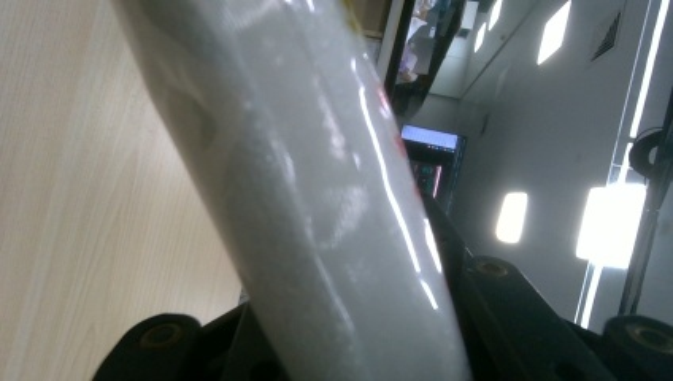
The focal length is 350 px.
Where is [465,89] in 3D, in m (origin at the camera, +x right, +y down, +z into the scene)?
(1.405, -1.087, 3.720)

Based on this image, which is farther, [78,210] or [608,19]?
[608,19]

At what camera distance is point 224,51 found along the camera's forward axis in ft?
0.166

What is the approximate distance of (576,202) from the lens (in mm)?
2621

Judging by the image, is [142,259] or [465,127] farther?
[465,127]

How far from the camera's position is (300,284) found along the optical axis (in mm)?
55

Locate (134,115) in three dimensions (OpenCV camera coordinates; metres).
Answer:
(-0.163, -0.061, 0.278)

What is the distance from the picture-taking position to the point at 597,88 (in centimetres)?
259.1

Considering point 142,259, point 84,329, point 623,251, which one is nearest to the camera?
point 84,329

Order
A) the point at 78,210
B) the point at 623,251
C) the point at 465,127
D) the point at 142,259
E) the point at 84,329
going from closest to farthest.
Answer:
the point at 78,210, the point at 84,329, the point at 142,259, the point at 623,251, the point at 465,127

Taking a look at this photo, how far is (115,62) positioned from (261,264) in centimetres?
26.2

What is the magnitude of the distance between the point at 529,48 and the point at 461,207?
1.741 meters

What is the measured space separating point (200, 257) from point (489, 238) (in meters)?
3.476

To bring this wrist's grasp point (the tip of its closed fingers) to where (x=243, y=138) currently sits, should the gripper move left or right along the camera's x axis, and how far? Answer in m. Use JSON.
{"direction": "left", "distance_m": 0.023}

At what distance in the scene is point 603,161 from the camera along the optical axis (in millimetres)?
2464

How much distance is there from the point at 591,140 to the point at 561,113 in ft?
1.355

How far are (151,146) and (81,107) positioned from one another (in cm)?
8.2

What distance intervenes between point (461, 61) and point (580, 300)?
8.168 feet

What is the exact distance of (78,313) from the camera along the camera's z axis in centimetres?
27.8

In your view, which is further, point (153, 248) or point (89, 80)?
point (153, 248)

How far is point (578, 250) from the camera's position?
8.346 ft

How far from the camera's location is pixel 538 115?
311.1 centimetres

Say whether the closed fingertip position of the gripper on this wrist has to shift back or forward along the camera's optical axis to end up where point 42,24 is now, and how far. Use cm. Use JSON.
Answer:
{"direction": "forward", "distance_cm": 8.0}

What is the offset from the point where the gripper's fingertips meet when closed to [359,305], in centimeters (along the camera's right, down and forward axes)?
(-0.5, 1.2, -5.6)

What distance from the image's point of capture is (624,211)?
2.287 m

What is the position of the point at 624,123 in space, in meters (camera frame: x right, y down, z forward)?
(2.006, -0.467, 2.378)

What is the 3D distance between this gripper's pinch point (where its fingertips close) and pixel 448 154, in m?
3.769
